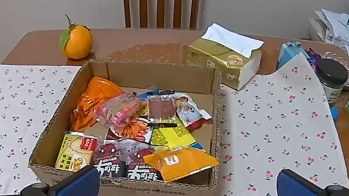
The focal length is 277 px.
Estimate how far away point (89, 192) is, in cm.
11.8
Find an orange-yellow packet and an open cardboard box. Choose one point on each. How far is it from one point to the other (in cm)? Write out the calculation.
Orange-yellow packet: at (177, 161), depth: about 33.1 cm
Open cardboard box: at (161, 194), depth: about 33.2 cm
Gap in the image plane: about 4.8 cm
Depth gap = 33.2 - 33.1 = 0.1 cm
Straight-line distance = sqrt(gap in the image plane^2 + depth gap^2) = sqrt(4.8^2 + 0.1^2) = 4.8 cm
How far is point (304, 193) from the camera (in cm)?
10.3
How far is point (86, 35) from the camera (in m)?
0.593
